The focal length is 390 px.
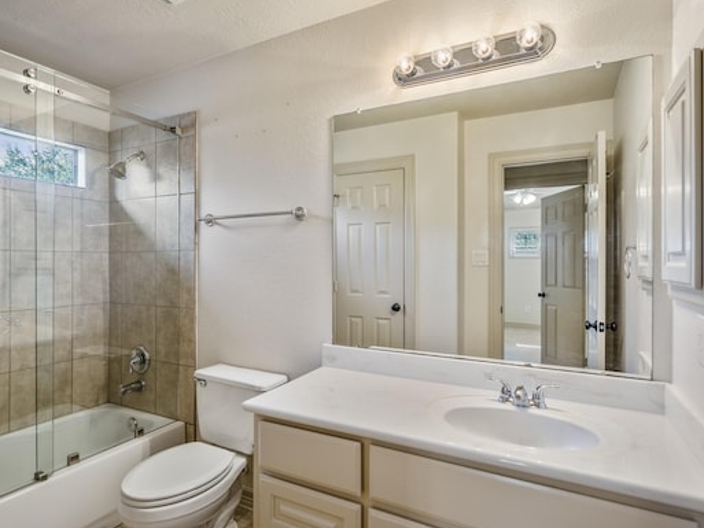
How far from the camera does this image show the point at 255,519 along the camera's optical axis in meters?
1.33

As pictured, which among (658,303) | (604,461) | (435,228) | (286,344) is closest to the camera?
(604,461)

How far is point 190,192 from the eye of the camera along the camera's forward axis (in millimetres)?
2226

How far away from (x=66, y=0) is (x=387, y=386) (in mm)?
2131

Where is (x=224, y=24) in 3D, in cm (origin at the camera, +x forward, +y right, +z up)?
(185, -61, 114)

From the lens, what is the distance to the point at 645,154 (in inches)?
53.2

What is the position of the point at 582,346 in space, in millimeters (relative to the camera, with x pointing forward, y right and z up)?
(1446, 812, -293)

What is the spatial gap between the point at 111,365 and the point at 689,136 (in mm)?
2846

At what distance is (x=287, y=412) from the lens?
1.25 m

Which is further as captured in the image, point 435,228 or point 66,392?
point 66,392

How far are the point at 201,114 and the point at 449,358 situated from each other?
6.07ft

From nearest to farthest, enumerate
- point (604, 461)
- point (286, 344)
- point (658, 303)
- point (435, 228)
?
point (604, 461), point (658, 303), point (435, 228), point (286, 344)

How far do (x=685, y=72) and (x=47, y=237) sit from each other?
2778 millimetres

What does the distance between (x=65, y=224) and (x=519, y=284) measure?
7.90 feet

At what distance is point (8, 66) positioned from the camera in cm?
201

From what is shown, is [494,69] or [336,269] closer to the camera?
[494,69]

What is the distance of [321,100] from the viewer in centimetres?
186

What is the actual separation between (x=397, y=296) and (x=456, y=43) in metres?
1.04

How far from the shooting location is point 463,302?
160 centimetres

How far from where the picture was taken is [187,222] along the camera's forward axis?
87.8 inches

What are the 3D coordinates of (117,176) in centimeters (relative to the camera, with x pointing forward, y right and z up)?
(237, -146, 55)

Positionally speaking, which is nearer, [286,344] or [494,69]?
[494,69]

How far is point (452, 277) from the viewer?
162 cm
